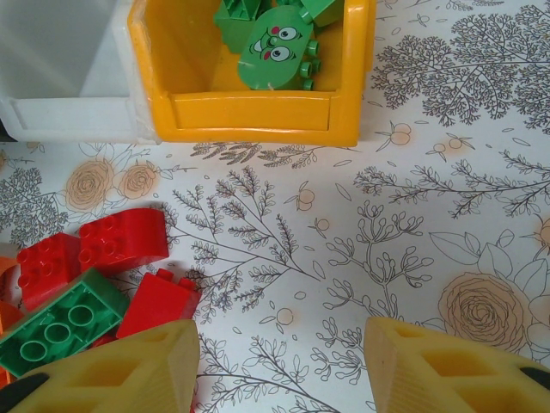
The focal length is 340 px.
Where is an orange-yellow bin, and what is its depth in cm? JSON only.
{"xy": [201, 102], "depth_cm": 18.7}
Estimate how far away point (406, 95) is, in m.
0.21
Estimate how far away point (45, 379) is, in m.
0.06
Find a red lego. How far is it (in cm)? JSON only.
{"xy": [126, 240], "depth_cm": 19.8}
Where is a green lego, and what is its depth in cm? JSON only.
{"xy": [279, 51], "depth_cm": 19.8}
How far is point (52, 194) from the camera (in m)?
0.25
